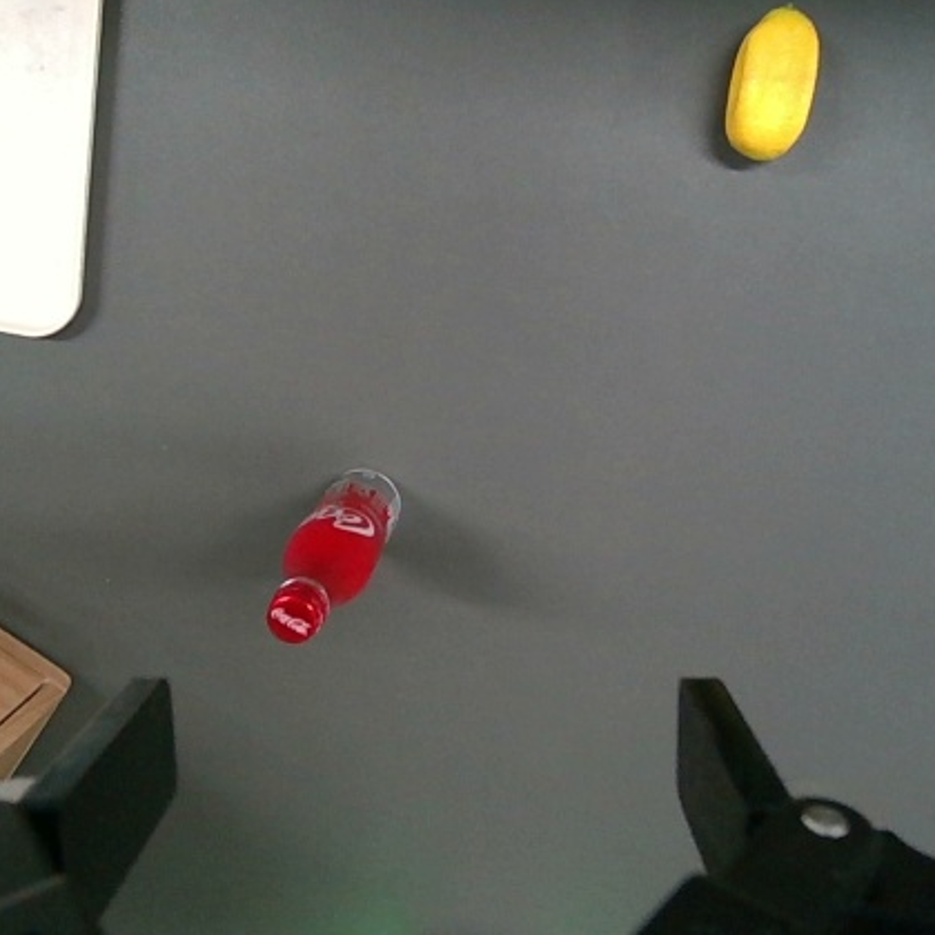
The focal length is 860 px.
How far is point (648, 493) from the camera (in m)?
0.606
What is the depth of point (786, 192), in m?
0.563
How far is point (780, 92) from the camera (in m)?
0.506
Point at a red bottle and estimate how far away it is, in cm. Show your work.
Location: (332, 550)
Endpoints: (291, 537), (369, 576)
Size in the image = sqrt((369 - 291)^2 + (576 - 537)^2) = 87 px
True size: about 5.0 cm
Distance = focal length * true size / size in the image = 860 * 5.0 / 87 = 49.4 cm
